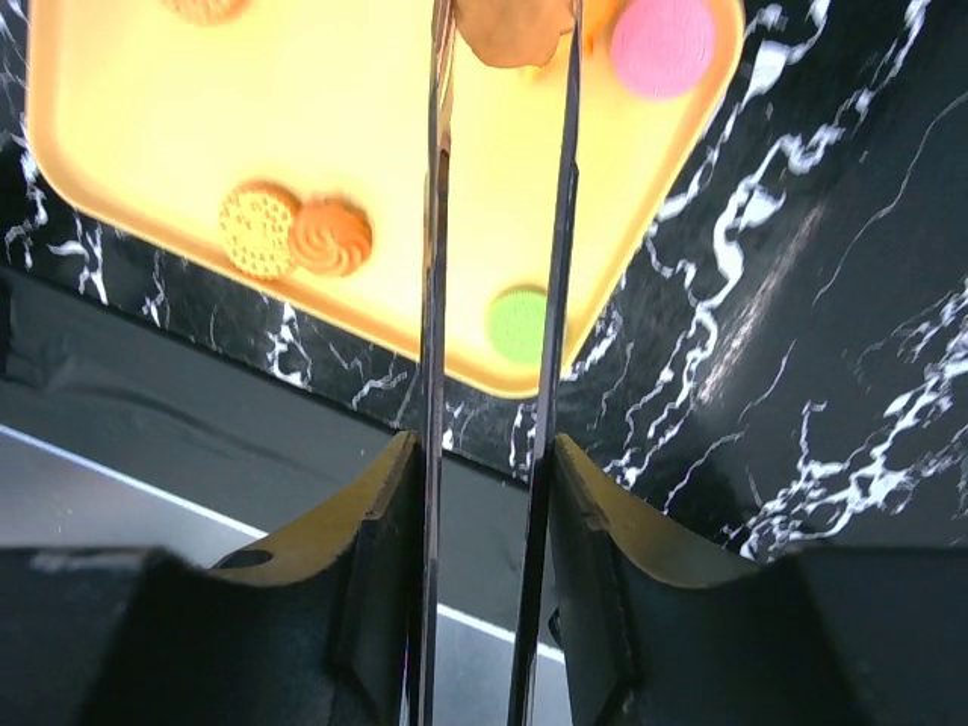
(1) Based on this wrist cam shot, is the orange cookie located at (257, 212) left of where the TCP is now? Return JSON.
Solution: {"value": true}
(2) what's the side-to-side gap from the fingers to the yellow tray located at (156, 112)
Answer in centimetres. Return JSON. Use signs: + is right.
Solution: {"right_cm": -16.7}
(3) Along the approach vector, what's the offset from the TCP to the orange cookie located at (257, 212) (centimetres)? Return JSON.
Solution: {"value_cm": 17.6}
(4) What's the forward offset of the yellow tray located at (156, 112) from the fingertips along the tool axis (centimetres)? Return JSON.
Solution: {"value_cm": 21.2}
